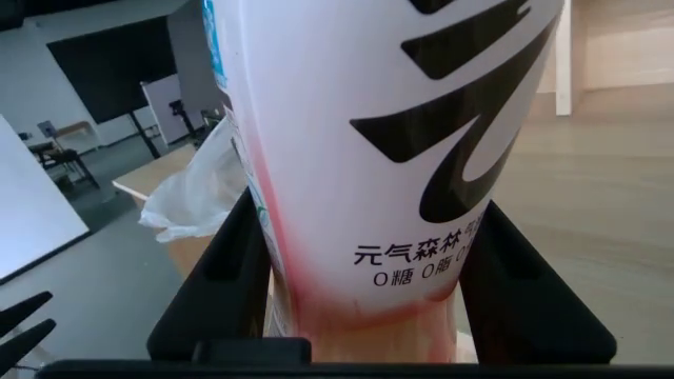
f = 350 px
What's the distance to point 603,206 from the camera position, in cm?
Around 40.3 centimeters.
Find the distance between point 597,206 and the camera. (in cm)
It's roughly 40.5 centimeters from the lens.
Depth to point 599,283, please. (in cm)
Close to 31.0 centimeters.
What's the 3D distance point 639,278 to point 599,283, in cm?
My estimate is 3.3 centimeters.
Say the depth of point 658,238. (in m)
Estimated at 0.340 meters.
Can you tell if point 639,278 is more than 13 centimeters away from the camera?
Yes
